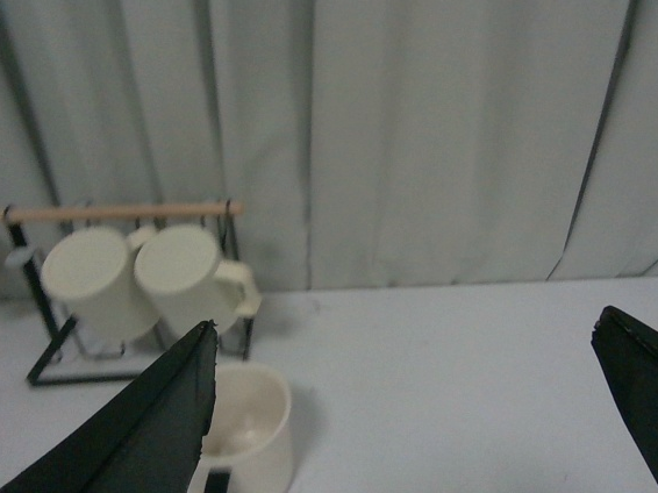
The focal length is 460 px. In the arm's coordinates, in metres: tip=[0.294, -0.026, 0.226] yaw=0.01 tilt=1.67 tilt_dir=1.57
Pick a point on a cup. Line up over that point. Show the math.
Cup: pixel (255, 422)
Where the gripper would land: below the picture
Offset right in the picture: about -0.101 m
Offset up in the picture: about 0.242 m
Picture right, in the arm's axes = (cos(yaw), sin(yaw)) = (cos(0.01), sin(0.01)) = (1.000, 0.010)
Picture up, in the arm's axes = (-sin(yaw), cos(yaw)) = (-0.010, 1.000)
Move = offset right * picture right + offset up * picture up = -0.101 * (1.000, 0.010) + 0.242 * (-0.010, 1.000) = (-0.103, 0.241) m
New position = tip + move = (0.294, -0.026) + (-0.103, 0.241) = (0.191, 0.215) m
Length of the move = sqrt((-0.103)^2 + 0.241^2) = 0.262 m
Already lined up (within 0.02 m)? 0.262 >= 0.02, so no
